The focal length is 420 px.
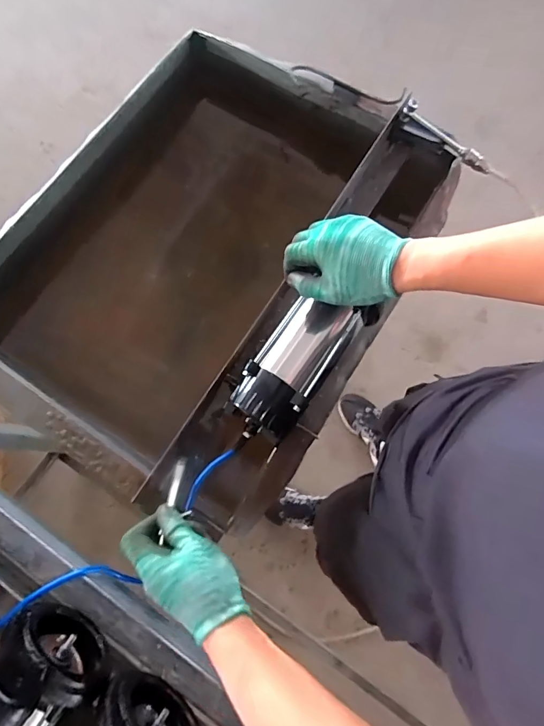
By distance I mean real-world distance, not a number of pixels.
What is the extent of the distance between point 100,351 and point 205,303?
23.8 cm

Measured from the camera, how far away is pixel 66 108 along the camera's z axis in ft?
5.898

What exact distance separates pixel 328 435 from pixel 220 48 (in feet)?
3.470

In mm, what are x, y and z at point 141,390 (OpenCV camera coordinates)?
(-264, 52, 831)

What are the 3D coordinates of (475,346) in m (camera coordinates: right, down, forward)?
(0.683, -0.065, 1.478)

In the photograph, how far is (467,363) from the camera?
4.956 feet

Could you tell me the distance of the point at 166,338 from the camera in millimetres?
853

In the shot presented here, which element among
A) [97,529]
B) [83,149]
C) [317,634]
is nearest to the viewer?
[83,149]

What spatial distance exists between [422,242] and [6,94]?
85.67 inches

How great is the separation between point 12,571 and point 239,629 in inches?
14.89

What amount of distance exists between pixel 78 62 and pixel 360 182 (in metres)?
1.821

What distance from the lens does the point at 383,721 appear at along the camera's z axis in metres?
1.081

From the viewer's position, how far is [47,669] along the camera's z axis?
42.3cm

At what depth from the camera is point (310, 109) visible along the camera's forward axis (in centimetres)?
78.6

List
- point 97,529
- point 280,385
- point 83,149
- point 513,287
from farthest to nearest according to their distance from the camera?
point 97,529 > point 83,149 > point 280,385 > point 513,287

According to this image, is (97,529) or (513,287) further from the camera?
(97,529)

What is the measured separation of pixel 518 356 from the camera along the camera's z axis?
4.817ft

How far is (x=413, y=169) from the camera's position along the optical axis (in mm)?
821

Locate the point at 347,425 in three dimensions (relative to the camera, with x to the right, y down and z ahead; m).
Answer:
(0.233, 0.190, 1.357)

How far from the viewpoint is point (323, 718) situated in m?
0.346

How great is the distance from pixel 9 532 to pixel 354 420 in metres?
1.009

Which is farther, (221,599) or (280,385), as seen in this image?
(280,385)

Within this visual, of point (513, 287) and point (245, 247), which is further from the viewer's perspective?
point (245, 247)
